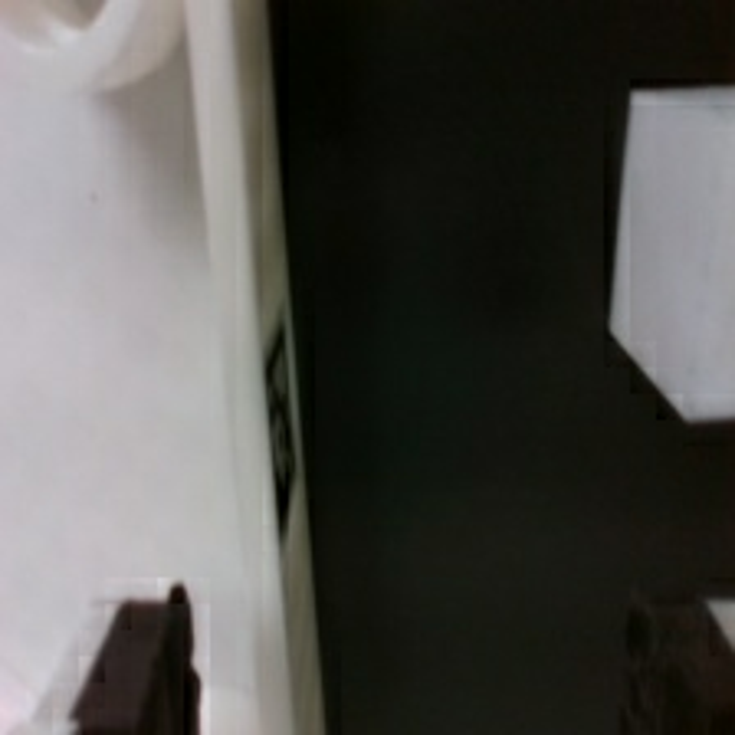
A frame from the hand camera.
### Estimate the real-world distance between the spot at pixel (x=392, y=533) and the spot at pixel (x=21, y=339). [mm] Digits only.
95

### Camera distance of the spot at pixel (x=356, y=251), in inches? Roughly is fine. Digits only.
5

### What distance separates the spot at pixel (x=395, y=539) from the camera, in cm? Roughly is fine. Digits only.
15

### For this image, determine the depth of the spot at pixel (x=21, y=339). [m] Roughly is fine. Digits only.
0.12

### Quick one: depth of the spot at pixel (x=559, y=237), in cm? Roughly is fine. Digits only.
13

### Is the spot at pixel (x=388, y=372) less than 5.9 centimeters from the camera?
No.

